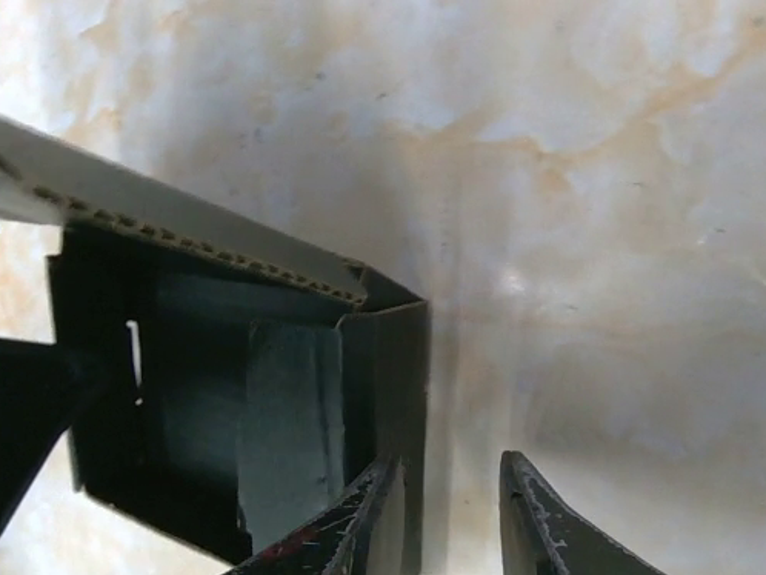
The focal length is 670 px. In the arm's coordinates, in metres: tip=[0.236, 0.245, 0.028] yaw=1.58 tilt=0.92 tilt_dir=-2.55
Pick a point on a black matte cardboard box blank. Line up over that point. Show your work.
Black matte cardboard box blank: pixel (259, 339)
Going straight down, the gripper lands at: (490, 450)
Offset right in the picture ≈ -0.057 m
Offset up in the picture ≈ 0.026 m
Picture right, in the arm's axes = (cos(yaw), sin(yaw)) = (cos(1.58), sin(1.58)) = (-0.009, 1.000)
Picture up, in the arm's axes = (-sin(yaw), cos(yaw)) = (-1.000, -0.009)
Move = offset right × picture right + offset up × picture up = -0.057 × (-0.009, 1.000) + 0.026 × (-1.000, -0.009) = (-0.025, -0.057) m
Goal = tip + move = (0.236, 0.245) + (-0.025, -0.057) = (0.211, 0.188) m
Distance to move = √((-0.025)² + (-0.057)²) = 0.062 m
Lined up already (within 0.02 m)? 0.062 ≥ 0.02, so no
